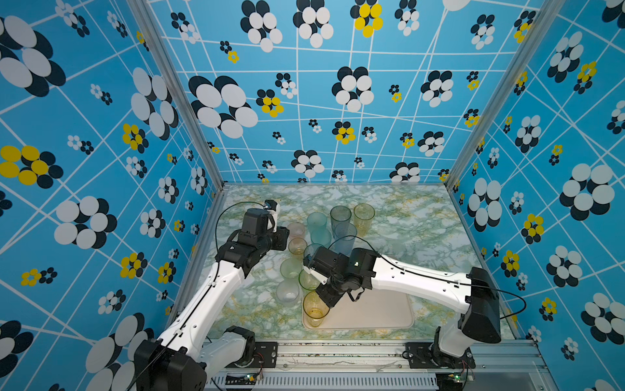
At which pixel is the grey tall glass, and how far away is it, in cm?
(339, 214), 98.0 cm
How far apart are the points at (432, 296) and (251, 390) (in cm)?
60.0
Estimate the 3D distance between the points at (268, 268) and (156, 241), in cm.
39.7
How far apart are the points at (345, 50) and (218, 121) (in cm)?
57.0
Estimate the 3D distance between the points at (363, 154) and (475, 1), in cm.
61.3
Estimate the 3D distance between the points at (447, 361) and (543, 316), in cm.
38.1
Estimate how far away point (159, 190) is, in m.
0.815
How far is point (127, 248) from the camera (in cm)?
69.0
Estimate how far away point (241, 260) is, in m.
0.528
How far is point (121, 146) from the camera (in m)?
0.674
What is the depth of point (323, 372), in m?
0.728
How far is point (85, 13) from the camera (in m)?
0.562
